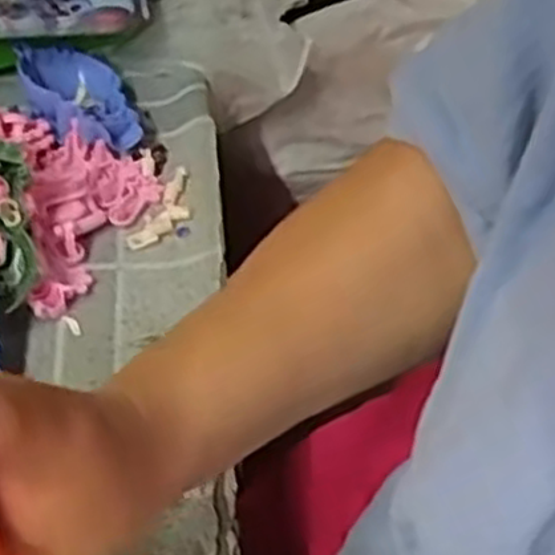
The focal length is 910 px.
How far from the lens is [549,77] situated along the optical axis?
0.297m

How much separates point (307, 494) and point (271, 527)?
0.026 m

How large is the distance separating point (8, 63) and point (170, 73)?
10.0cm

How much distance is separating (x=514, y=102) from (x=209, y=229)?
8.12 inches

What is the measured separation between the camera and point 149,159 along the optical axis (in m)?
0.517

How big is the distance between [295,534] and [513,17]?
269 mm

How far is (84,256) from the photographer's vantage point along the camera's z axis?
0.473 metres

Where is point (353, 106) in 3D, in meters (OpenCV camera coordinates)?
(0.053, -0.119, 0.658)

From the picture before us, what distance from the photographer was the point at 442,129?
0.355 m

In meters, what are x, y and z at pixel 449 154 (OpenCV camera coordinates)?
(0.064, -0.046, 0.353)

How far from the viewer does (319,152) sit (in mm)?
659

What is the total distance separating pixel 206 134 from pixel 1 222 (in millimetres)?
143

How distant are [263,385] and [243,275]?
5.8 cm

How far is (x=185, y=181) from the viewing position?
510 mm

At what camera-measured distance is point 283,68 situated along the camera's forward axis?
0.585 metres

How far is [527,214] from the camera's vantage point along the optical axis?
11.76 inches

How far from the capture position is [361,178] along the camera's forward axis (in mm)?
378

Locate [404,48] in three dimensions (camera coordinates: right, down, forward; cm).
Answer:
(9.1, -16.4, 68.0)
